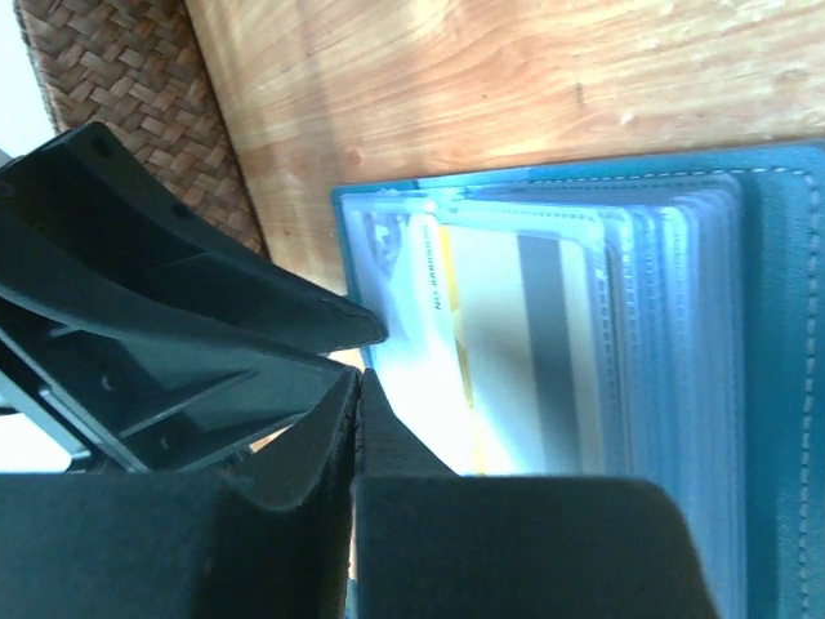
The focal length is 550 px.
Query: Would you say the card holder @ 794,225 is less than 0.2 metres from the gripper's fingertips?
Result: Yes.
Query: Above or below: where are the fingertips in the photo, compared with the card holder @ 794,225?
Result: Below.
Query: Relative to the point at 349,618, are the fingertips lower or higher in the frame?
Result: Higher.
